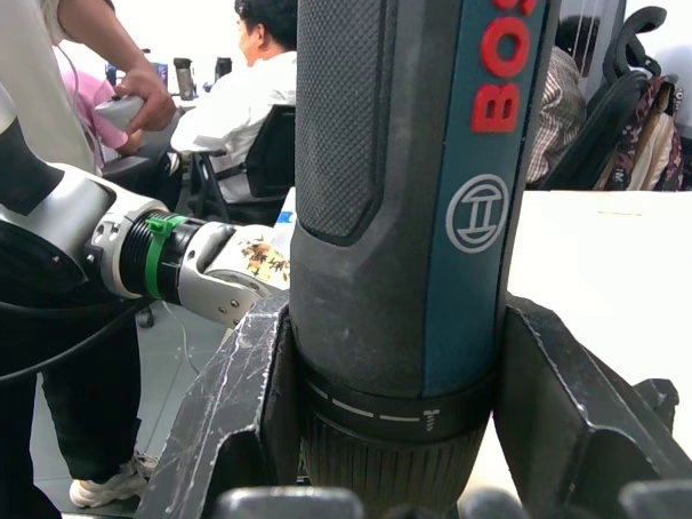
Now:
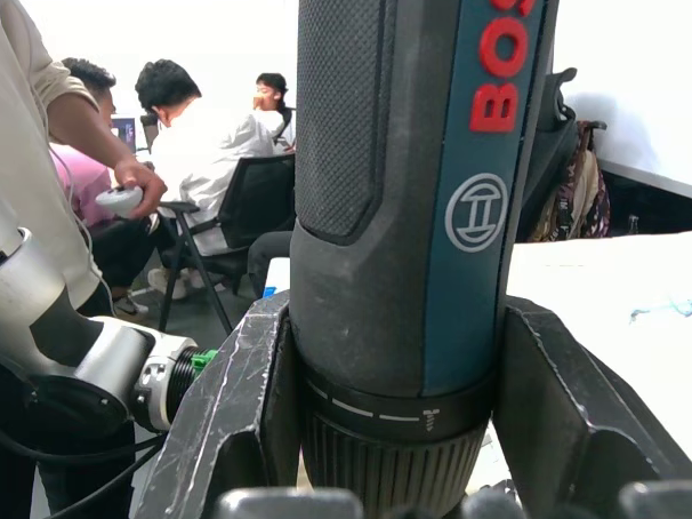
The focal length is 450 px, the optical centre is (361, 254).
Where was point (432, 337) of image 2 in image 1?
on the gripper
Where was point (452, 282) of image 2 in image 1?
on the gripper
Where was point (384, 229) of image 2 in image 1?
moved
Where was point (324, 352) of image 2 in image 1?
on the gripper
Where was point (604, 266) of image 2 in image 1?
[669, 219]
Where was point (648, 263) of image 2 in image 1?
out of view
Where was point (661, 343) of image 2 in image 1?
out of view
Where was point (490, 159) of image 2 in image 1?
on the gripper
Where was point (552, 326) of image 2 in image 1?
on the gripper
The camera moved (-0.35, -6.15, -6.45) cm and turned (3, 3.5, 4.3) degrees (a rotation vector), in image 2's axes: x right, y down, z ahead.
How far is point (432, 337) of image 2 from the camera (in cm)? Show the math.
Match in image 1: it moves with the camera, so can't triangulate
Depth by eye ≈ 6.7 cm
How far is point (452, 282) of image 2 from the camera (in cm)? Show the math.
Match in image 1: it moves with the camera, so can't triangulate
Depth by eye ≈ 6.5 cm
